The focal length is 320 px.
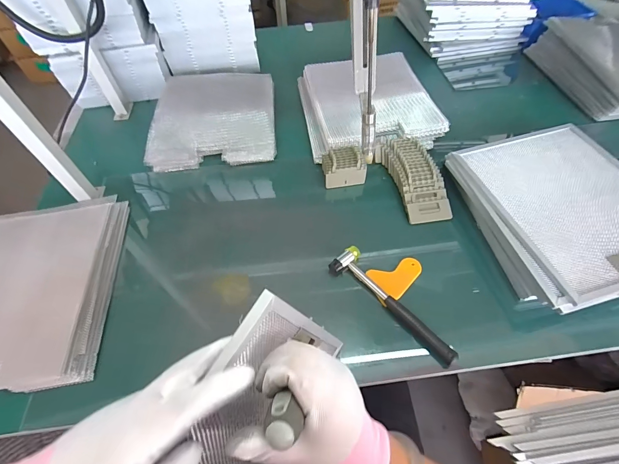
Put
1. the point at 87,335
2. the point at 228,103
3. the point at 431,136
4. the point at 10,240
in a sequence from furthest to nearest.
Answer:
the point at 228,103, the point at 431,136, the point at 10,240, the point at 87,335

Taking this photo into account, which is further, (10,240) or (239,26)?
(239,26)

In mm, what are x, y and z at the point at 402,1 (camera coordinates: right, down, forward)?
(305, -753, 1036)

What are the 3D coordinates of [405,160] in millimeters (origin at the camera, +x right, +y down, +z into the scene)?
(203, -151, 672)

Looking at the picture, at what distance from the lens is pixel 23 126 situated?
1.789ft

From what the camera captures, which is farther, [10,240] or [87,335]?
[10,240]

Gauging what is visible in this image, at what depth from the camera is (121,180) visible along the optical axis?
102.9 centimetres

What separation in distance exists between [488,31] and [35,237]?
122.0cm

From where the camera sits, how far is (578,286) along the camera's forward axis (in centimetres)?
47.3

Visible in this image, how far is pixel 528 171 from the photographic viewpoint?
63.2cm

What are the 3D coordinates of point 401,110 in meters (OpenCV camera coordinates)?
(0.215, -0.285, 0.741)

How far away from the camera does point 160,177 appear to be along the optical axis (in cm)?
108.3

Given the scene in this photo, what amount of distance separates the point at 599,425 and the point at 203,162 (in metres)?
0.946

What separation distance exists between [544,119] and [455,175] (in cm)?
36.3

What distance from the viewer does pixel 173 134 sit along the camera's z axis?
2.364ft

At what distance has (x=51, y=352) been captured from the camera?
0.519 m

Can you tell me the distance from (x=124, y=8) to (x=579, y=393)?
130.1cm

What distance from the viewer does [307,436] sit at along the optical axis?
9.40 inches

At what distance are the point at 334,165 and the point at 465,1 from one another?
0.617 metres

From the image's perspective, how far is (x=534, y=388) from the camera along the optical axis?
27.54 inches

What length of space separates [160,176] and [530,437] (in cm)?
118.1

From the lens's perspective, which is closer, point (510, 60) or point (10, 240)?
point (10, 240)

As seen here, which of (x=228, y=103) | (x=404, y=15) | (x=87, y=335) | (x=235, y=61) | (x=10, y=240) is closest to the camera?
(x=87, y=335)
